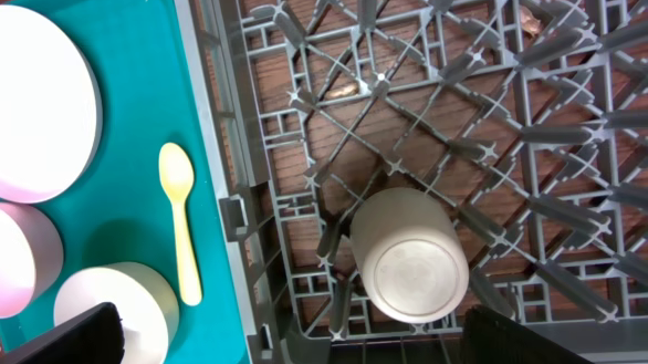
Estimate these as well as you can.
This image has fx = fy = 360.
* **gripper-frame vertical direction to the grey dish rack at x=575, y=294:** down
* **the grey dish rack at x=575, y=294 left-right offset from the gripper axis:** 18.2 cm to the right
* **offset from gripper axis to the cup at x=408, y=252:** 6.3 cm to the right / 3.9 cm down
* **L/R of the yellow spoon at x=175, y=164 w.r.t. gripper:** left
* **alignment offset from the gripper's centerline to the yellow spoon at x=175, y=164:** 10.8 cm to the left / 4.2 cm down
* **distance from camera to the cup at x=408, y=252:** 19.3 cm
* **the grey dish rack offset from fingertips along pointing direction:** 10.9 cm
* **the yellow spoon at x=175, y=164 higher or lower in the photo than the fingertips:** higher
